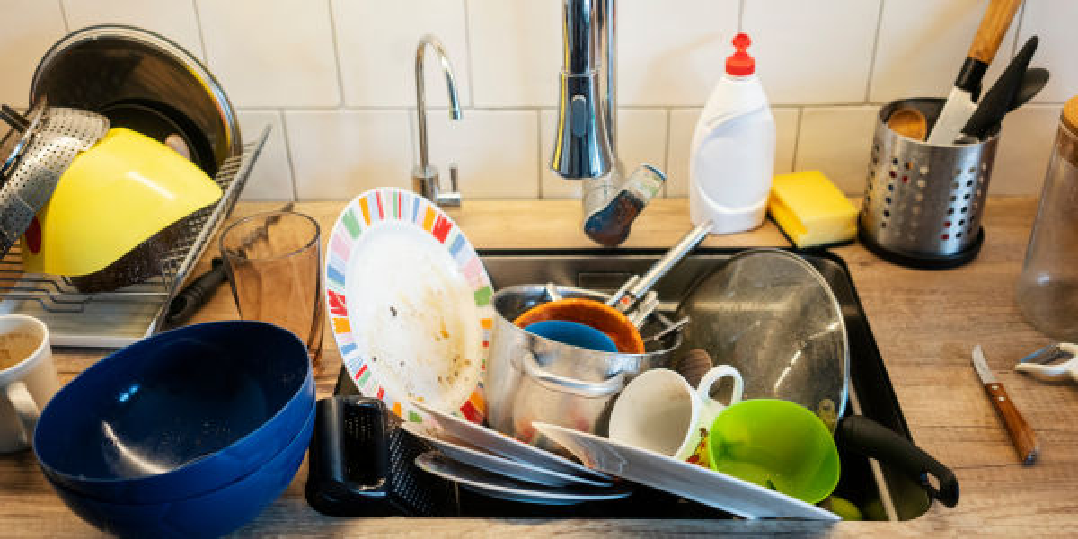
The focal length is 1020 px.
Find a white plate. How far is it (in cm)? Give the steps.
Location: (683, 477)
Edges: (532, 423), (838, 520)
Apparent span = sqrt((838 - 532)^2 + (520 - 423)^2) = 321 px
True span ≈ 24.7 cm
Distance = focal length * true span / apparent span = 1020 * 24.7 / 321 = 78.5 cm
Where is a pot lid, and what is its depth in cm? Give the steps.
Location: (142, 88)
Edges: (51, 49), (238, 130)
Apparent span = sqrt((238 - 51)^2 + (130 - 49)^2) = 204 px
True span ≈ 22.7 cm
Distance = focal length * true span / apparent span = 1020 * 22.7 / 204 = 113.5 cm
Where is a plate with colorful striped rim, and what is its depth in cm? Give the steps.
Location: (408, 304)
Edges: (371, 191), (446, 412)
Apparent span = sqrt((446 - 371)^2 + (412 - 191)^2) = 233 px
True span ≈ 23.3 cm
Distance = focal length * true span / apparent span = 1020 * 23.3 / 233 = 102.0 cm
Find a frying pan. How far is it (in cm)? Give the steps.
Location: (796, 351)
Edges: (714, 272), (951, 505)
Apparent span = sqrt((951 - 714)^2 + (505 - 272)^2) = 332 px
True span ≈ 31.9 cm
Distance = focal length * true span / apparent span = 1020 * 31.9 / 332 = 98.0 cm
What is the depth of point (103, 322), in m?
1.02
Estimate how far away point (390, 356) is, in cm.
99.6
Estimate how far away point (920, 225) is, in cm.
107.9
